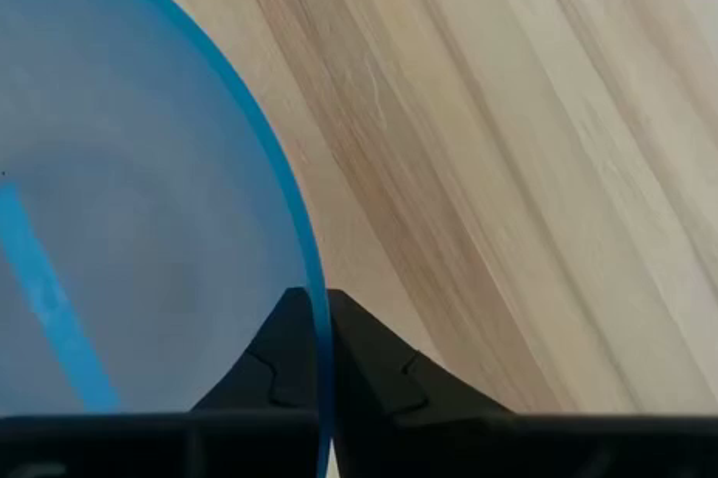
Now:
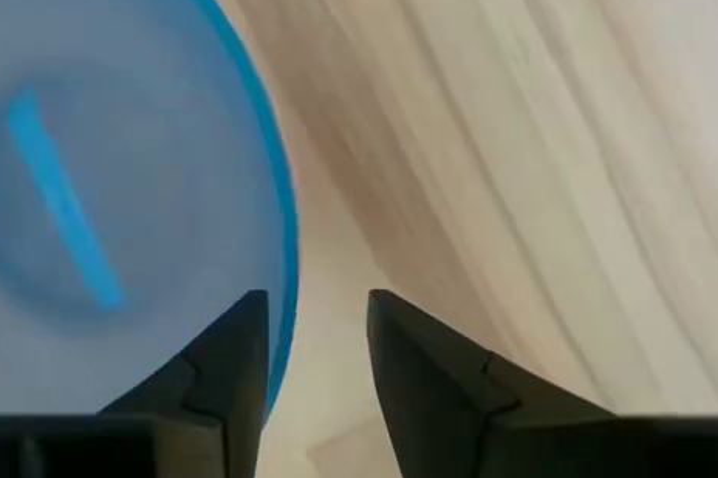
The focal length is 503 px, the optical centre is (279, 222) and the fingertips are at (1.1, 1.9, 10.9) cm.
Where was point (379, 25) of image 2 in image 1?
[436, 91]
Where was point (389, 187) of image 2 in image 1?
[445, 262]
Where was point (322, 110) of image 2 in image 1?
[375, 181]
